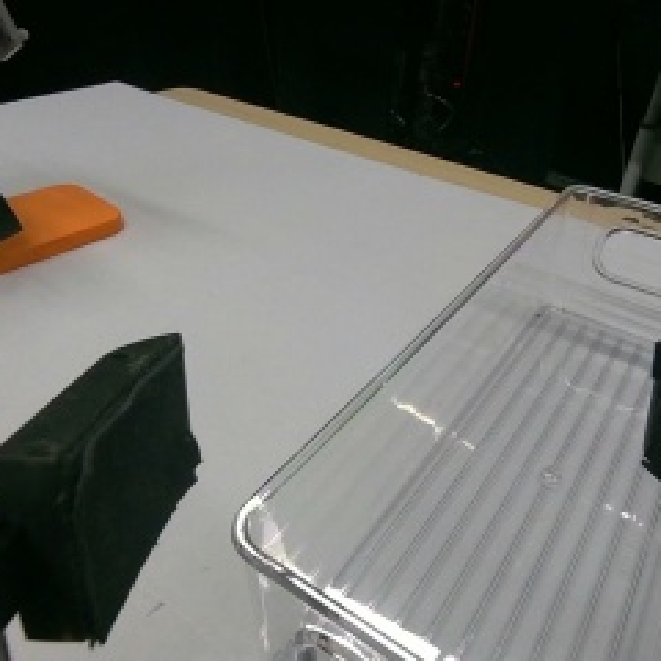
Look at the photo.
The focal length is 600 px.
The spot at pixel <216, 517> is 0 inches above the table.
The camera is 7 inches above the table.
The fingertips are 5 inches off the table.
